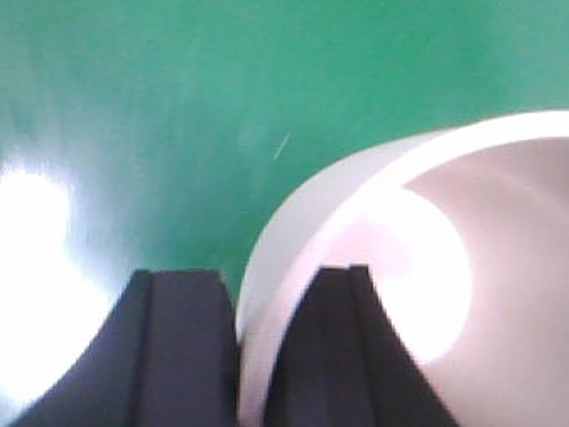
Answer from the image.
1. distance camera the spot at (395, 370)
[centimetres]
9.2 cm
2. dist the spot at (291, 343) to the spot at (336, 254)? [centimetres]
10.6 cm
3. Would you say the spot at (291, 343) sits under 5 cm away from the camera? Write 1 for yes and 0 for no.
0
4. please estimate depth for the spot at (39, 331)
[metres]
0.263 m
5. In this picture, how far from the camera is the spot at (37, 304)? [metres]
0.264 m
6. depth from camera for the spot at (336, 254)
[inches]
7.9 in
